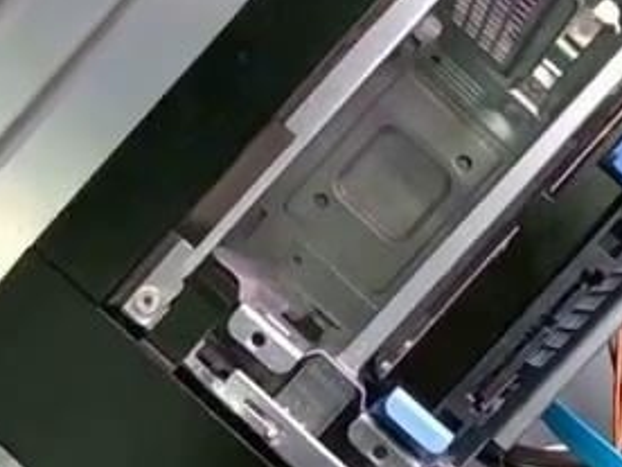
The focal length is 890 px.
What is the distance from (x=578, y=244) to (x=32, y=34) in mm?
253

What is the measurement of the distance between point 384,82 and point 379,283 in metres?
0.08

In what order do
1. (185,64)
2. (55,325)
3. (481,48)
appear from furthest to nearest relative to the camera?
(185,64) > (481,48) > (55,325)

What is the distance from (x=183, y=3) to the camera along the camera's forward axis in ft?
1.19

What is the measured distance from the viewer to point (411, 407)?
0.18m

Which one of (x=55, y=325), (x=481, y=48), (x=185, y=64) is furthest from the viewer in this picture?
(x=185, y=64)

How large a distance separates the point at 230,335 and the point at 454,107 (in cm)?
18.4

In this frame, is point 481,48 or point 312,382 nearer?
point 312,382

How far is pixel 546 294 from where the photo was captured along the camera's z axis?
0.19 meters

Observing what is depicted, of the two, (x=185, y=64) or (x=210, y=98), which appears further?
(x=185, y=64)

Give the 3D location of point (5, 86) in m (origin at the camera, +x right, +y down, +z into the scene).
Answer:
(-0.121, -0.057, 0.365)

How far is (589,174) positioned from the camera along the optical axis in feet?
0.64

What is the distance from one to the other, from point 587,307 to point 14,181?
247 mm

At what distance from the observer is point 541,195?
0.20 metres

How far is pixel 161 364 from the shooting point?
7.09 inches

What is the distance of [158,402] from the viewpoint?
17.9 cm

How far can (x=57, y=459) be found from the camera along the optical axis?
0.588 feet

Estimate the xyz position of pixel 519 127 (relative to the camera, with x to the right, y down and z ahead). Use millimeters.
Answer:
(80, -40, 344)

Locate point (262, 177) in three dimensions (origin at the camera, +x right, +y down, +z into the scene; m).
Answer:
(-0.010, -0.011, 0.186)

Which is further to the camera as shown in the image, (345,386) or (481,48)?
(481,48)

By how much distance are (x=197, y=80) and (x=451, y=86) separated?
0.18 meters

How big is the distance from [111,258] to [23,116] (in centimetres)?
20.4

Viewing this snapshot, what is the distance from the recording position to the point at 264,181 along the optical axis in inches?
7.31
